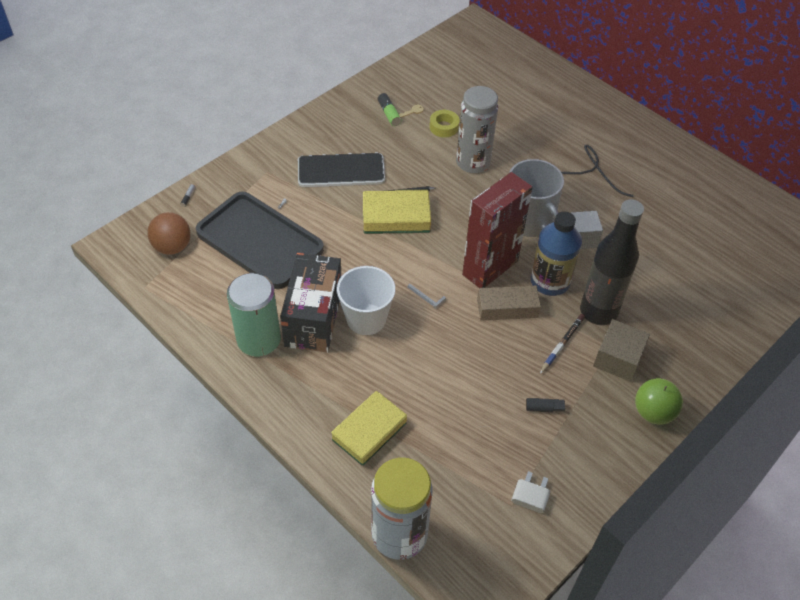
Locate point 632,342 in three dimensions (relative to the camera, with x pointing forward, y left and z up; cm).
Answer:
(133.3, -33.7, -6.2)

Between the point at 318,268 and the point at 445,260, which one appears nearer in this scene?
the point at 318,268

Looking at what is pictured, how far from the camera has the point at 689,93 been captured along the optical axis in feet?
5.32

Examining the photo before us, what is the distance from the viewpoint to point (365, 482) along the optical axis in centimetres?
123.9

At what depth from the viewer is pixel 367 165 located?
5.220ft

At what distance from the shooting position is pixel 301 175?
5.161ft

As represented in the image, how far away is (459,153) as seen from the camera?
5.167ft

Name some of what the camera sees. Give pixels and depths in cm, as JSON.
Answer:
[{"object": "tray", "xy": [257, 237], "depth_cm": 149.3}]

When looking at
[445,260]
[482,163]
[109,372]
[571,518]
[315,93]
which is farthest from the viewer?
[315,93]

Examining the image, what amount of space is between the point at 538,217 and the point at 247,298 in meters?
0.50

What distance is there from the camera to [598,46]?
171.3cm

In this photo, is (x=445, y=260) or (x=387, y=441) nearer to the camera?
(x=387, y=441)

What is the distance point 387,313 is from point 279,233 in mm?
259

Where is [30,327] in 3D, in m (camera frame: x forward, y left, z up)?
(2.430, 0.977, -0.073)

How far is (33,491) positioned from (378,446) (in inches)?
48.92

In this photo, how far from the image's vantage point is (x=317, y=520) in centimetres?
212.1

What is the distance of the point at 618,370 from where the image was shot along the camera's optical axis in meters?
1.34

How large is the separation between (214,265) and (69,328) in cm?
113.8
